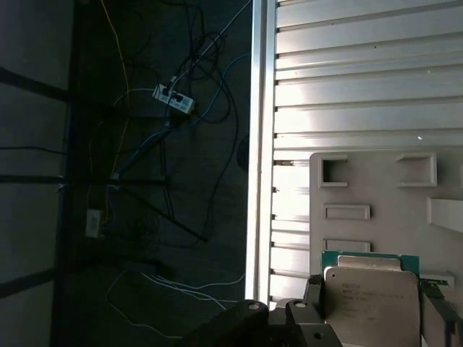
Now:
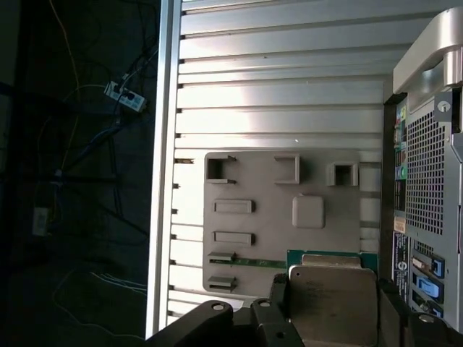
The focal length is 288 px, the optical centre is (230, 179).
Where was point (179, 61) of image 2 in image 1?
[276, 56]
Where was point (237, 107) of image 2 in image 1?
[342, 103]
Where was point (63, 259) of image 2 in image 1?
[115, 260]
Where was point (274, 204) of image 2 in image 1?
[393, 209]
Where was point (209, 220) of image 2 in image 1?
[316, 227]
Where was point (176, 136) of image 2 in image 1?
[274, 136]
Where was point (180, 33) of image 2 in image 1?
[276, 26]
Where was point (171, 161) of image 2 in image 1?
[270, 163]
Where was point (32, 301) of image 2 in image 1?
[87, 300]
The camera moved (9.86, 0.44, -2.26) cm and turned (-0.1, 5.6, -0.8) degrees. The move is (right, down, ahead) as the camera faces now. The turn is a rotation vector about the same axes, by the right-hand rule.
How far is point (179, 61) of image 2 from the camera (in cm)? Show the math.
Match in image 1: (276, 56)
Lens distortion: small
With the camera's turn undone = (276, 56) rotated by (0.1, -5.6, 0.8) degrees = (249, 57)
Shift in x = 249 - 179 = 70 px
Pixels from centre = 249 - 230 = 19 px
Depth = (focal length * move right - pixels from centre * move ahead) / shift = (288 * 9.86 - 19 * (-2.26)) / 70 = (2839.68 - (-42.94)) / 70 = 2882.62 / 70 = 41.2 cm
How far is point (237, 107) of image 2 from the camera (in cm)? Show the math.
Match in image 1: (342, 103)
Lens distortion: small
With the camera's turn undone = (342, 103) rotated by (0.1, -5.6, 0.8) degrees = (312, 106)
Shift in x = 312 - 237 = 75 px
Pixels from centre = 312 - 230 = 82 px
Depth = (focal length * move right - pixels from centre * move ahead) / shift = (288 * 9.86 - 82 * (-2.26)) / 75 = (2839.68 - (-185.32)) / 75 = 3025 / 75 = 40.3 cm
